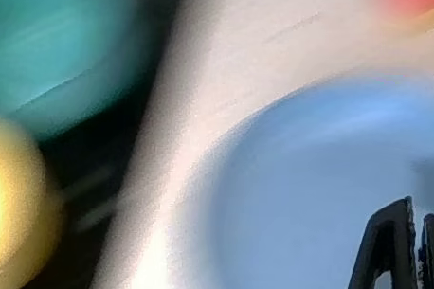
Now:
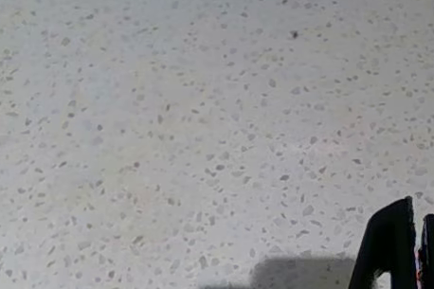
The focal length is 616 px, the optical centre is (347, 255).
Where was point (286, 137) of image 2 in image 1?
out of view
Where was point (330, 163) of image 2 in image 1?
out of view
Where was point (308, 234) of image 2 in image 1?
out of view
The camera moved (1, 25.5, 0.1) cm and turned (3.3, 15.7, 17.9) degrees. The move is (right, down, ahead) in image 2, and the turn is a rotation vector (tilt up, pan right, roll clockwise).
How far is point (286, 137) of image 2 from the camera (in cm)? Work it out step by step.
Match in image 1: out of view, so can't triangulate
Estimated depth ≈ 28.0 cm
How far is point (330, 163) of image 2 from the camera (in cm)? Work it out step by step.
Match in image 1: out of view, so can't triangulate
Estimated depth ≈ 27.7 cm
